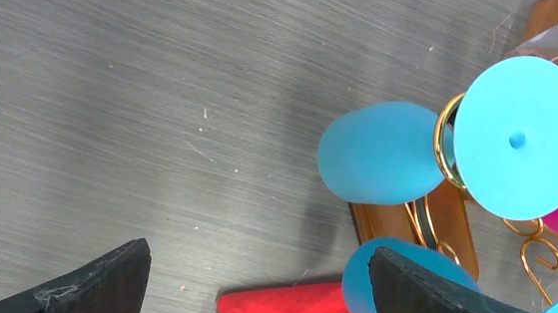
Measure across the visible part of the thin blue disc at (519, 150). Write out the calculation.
Real span ≈ 7.4 cm
Opposite edges: (519, 57), (519, 219)
Span in the image = 219 - 57 = 162 px
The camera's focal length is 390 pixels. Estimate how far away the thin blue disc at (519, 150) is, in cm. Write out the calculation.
Depth = focal length · real span / span in the image = 390 · 7.4 / 162 = 17.8 cm
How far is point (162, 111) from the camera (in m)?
0.39
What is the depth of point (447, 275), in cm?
25.9
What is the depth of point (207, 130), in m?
0.40
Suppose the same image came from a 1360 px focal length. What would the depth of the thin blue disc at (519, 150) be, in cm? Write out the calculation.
Depth = focal length · real span / span in the image = 1360 · 7.4 / 162 = 62.1 cm
